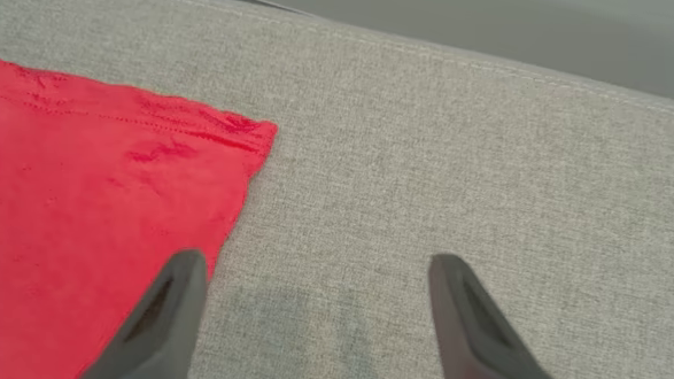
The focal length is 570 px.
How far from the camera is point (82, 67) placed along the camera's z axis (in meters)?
0.26

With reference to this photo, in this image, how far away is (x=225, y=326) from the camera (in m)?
0.23

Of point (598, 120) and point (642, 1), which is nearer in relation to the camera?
point (598, 120)

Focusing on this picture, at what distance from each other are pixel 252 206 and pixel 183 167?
35 millimetres

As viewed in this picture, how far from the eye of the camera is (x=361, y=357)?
0.23 metres

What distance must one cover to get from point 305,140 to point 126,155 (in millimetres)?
80

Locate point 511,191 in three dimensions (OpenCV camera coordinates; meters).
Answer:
(0.079, 0.001, 0.263)

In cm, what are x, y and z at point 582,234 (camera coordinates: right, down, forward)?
(10.9, 2.1, 26.0)

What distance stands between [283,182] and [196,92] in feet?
0.20

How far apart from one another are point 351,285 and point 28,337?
13.3cm

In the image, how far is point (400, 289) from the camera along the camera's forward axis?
9.45 inches

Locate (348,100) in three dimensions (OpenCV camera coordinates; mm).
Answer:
(5, -42, 271)

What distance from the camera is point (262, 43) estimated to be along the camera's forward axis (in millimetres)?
278

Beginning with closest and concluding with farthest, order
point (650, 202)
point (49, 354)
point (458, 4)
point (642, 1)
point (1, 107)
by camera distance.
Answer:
point (49, 354), point (1, 107), point (650, 202), point (642, 1), point (458, 4)

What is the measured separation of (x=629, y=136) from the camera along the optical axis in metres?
0.29

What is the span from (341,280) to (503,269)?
7.1 cm

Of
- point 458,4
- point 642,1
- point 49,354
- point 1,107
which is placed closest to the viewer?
point 49,354

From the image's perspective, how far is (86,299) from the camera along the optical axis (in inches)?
8.68

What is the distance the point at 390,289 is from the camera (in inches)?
9.44

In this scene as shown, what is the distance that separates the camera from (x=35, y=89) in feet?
0.82

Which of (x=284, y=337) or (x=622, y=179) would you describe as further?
(x=622, y=179)

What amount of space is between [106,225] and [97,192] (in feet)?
0.05

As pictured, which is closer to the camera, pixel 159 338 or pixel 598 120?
pixel 159 338
